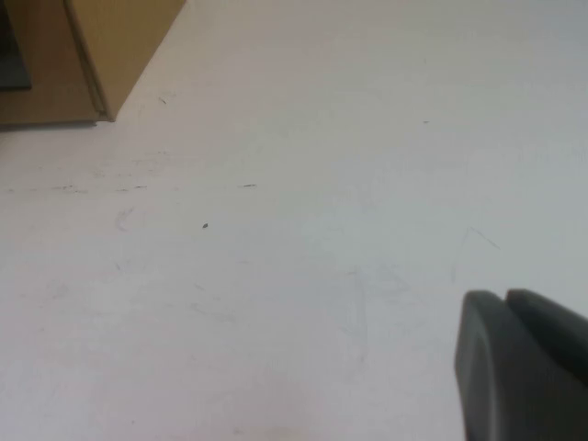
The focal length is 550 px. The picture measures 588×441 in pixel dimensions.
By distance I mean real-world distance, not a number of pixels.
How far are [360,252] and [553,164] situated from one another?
6.01 inches

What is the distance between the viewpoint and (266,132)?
44.1cm

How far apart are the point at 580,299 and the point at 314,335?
13.7 cm

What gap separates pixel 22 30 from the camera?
41.9 centimetres

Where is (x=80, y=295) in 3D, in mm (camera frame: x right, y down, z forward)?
(-119, 40, 323)

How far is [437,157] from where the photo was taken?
392 mm

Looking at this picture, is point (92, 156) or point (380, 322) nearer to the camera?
point (380, 322)

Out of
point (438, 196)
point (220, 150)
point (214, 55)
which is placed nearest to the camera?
point (438, 196)

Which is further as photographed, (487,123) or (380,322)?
(487,123)

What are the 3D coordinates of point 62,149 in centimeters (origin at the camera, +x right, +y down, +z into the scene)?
(-18.1, -6.3, 45.2)

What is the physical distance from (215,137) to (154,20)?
0.21 meters

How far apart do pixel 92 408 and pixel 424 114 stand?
0.32m

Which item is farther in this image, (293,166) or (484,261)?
(293,166)

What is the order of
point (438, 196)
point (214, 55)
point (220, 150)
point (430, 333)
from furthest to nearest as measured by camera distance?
point (214, 55) > point (220, 150) > point (438, 196) > point (430, 333)

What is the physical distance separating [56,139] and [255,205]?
20.3cm

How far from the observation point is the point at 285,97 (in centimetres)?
48.4

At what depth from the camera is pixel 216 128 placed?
0.45 metres

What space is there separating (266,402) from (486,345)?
18.0cm

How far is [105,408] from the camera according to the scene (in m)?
0.26

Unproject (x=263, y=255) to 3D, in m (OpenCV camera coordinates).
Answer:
(-0.014, 0.018, 0.333)

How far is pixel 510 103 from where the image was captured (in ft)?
1.44

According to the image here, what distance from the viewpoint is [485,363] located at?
0.10 m

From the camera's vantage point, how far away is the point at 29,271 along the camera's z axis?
34.3 cm
